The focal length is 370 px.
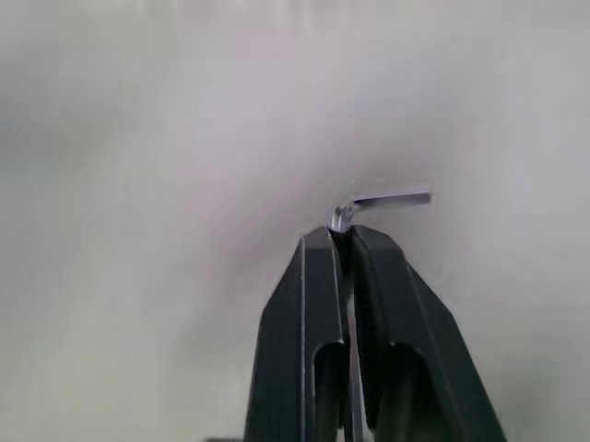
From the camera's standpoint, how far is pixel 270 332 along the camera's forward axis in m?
0.062

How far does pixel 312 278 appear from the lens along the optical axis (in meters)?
0.070

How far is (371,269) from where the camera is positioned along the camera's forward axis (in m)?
0.071

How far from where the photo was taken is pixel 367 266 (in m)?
0.073

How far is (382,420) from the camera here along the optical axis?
0.210 ft

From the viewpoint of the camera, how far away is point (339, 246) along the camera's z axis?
89mm

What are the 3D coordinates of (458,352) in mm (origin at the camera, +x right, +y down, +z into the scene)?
(27, 22, 59)

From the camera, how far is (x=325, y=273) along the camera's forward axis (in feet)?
0.234

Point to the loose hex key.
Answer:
[383, 199]

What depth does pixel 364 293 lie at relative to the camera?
71mm
